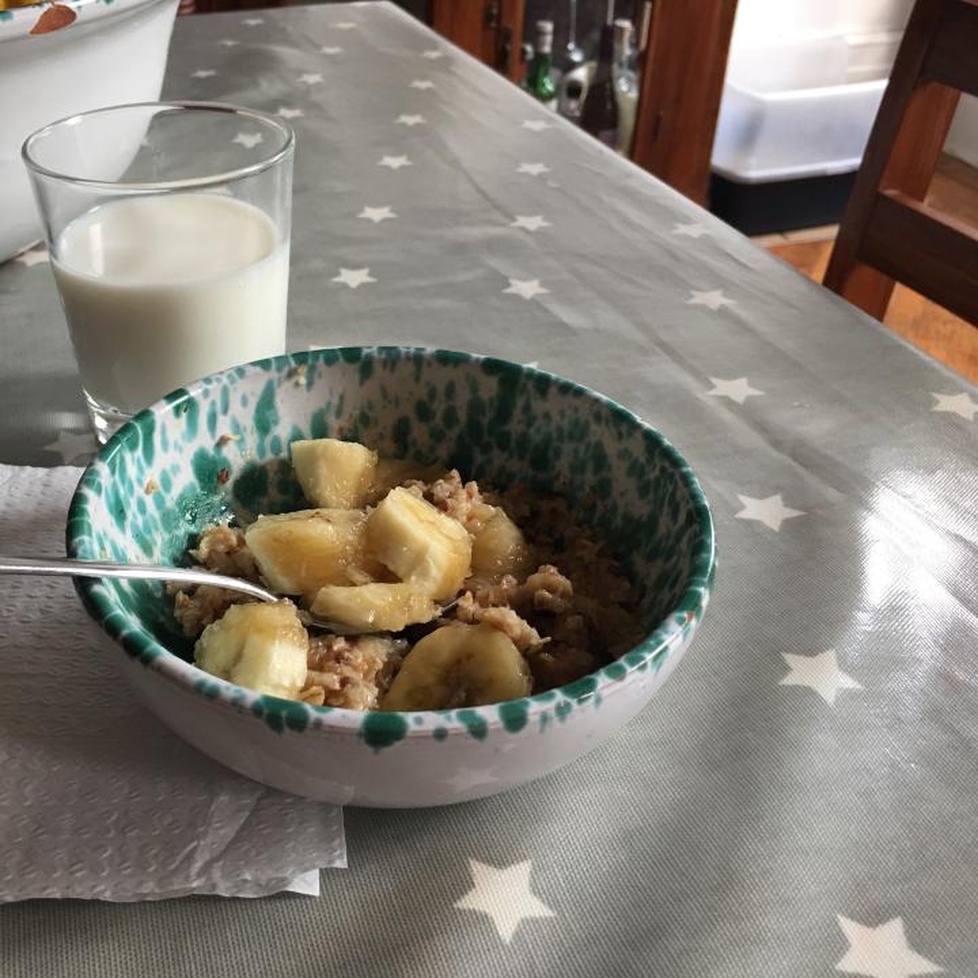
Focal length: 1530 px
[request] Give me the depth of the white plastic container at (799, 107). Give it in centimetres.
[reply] 137.0 centimetres.
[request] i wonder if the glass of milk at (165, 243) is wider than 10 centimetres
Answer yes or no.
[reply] No.
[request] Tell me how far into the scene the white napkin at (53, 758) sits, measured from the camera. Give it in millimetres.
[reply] 370 millimetres.
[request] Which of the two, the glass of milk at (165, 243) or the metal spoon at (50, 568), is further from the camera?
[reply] The glass of milk.
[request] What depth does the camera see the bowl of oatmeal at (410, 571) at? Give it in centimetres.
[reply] 38.1 centimetres.
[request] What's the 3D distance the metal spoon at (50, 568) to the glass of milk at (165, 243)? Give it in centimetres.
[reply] 15.6 centimetres.
